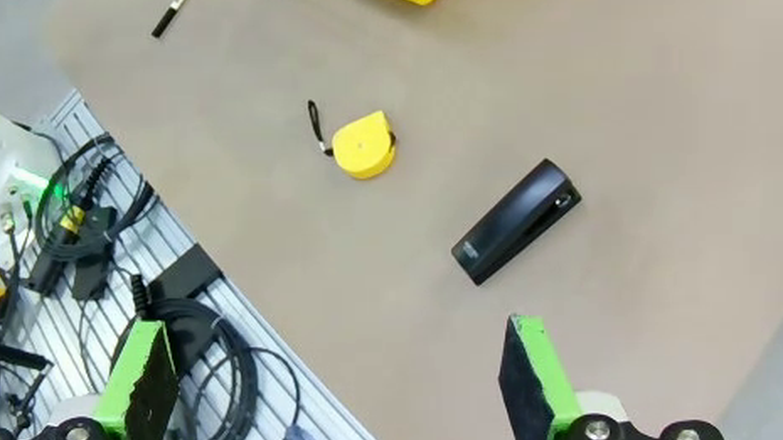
Prompt: Can you measure the tape measure at column 364, row 144 to the stapler at column 543, row 194? Use millimeters. Just the number.
Response: 190

Prompt: Depth estimate for the tape measure at column 364, row 144, please. Use millimeters. Just the number.
Response: 594

Prompt: Give me the longest visible dimension of the stapler at column 543, row 194. Use millimeters. Just the number.
Response: 112

